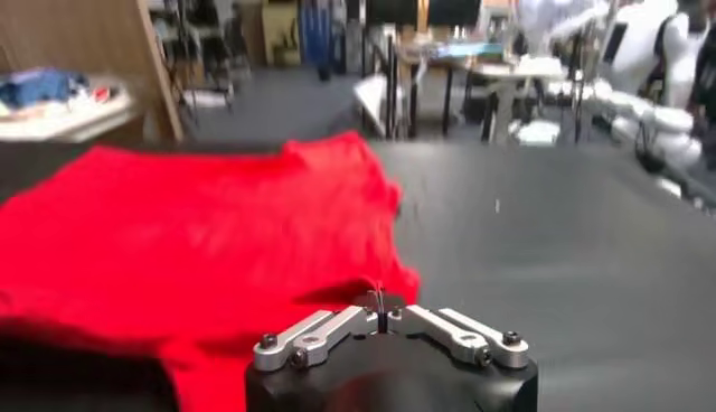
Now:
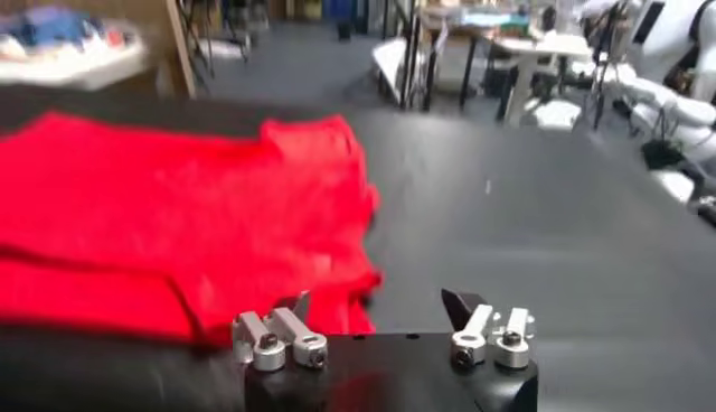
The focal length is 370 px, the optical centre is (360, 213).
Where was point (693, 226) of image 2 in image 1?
out of view
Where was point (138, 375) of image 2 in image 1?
out of view
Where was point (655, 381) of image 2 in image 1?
out of view
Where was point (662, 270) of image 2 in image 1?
out of view
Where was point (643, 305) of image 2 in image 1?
out of view
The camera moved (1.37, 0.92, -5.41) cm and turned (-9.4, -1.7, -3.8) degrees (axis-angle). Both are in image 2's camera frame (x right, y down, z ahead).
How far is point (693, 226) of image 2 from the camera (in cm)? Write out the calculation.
Same point in image 1: out of view, so can't triangulate
Depth ≈ 44.8 cm
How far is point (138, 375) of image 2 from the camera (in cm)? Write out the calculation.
Same point in image 1: out of view, so can't triangulate
Depth ≈ 26.5 cm
